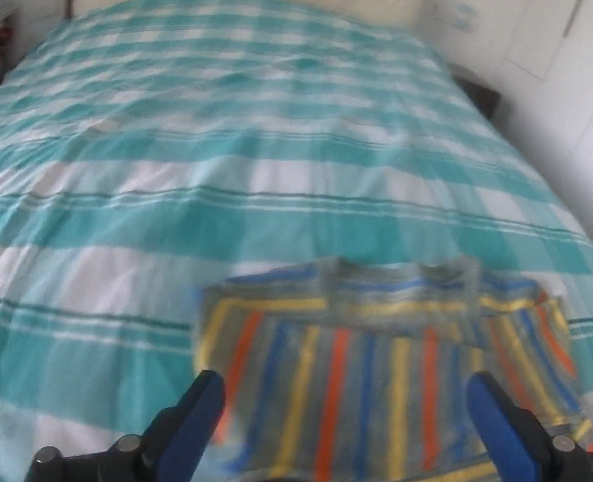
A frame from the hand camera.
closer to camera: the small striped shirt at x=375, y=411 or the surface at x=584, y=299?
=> The small striped shirt at x=375, y=411, it seems.
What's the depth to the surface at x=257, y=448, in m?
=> Its depth is about 0.195 meters.
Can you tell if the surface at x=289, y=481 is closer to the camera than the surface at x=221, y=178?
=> Yes
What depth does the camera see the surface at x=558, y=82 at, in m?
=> Roughly 1.062 meters.
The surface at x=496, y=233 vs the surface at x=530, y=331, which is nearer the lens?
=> the surface at x=530, y=331
